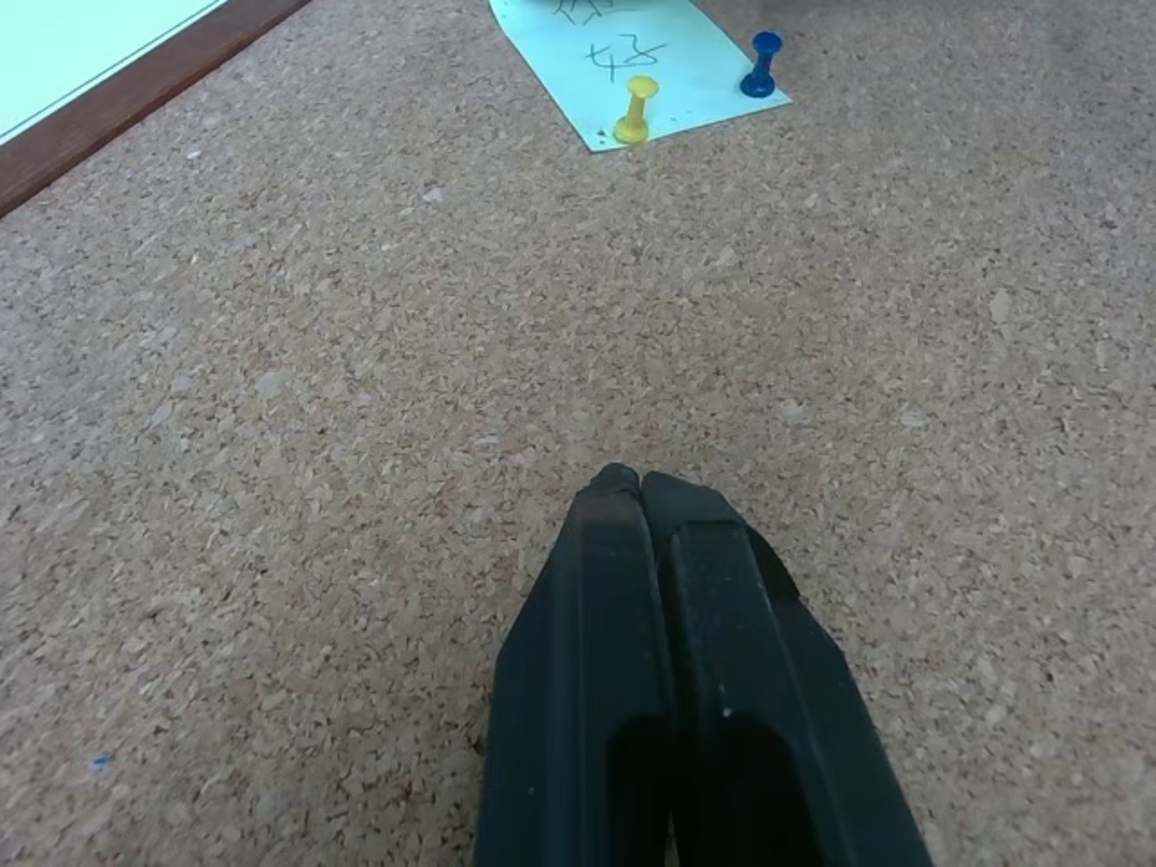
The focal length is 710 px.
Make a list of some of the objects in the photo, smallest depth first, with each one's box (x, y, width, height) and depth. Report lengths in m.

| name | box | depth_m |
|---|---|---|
| yellow push pin | [614, 76, 45, 68] | 0.155 |
| blue push pin | [741, 31, 41, 67] | 0.164 |
| light blue paper note | [491, 0, 298, 152] | 0.176 |

